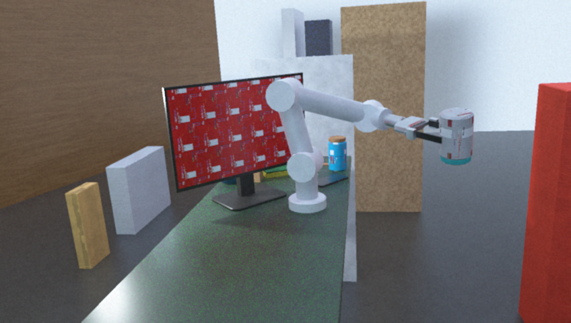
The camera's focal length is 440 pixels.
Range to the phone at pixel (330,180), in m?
1.64m
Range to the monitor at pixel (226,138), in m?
1.42m
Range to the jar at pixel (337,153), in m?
1.75m
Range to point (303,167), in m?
1.32m
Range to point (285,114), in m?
1.31m
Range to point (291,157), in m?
1.33m
